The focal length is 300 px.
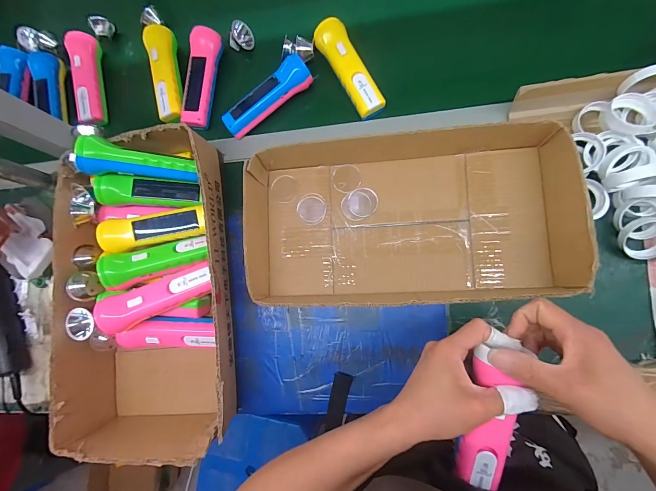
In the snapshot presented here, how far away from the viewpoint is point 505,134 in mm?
399

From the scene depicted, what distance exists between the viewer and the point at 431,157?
1.479 ft

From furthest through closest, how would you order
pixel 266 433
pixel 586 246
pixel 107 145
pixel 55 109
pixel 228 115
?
pixel 266 433 → pixel 55 109 → pixel 228 115 → pixel 107 145 → pixel 586 246

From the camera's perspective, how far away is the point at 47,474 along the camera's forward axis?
122.7 centimetres

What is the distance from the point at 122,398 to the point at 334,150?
1.660 ft

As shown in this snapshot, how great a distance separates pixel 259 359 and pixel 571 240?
451 mm

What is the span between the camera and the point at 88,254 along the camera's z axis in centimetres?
46.3

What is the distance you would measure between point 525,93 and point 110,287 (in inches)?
24.09

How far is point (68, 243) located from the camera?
0.440m

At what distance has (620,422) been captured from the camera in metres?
0.229

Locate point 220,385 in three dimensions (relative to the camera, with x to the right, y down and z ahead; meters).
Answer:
(-0.131, 0.171, 0.368)

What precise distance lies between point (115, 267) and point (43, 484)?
1535mm

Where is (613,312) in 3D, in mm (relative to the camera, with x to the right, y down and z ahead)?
(382, 90, 403)

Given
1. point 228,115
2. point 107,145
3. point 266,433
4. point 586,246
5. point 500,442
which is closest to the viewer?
point 500,442

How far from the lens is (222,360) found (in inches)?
15.11

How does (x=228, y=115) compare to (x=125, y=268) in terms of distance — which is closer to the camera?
(x=125, y=268)

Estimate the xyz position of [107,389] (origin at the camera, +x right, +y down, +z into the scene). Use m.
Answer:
(-0.333, 0.218, 0.455)

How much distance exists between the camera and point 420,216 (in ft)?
1.453

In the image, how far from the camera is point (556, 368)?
0.821 feet

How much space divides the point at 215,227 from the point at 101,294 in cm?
19.8

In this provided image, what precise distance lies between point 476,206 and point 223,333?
15.39 inches

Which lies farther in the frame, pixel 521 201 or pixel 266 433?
pixel 266 433

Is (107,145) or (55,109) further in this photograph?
(55,109)
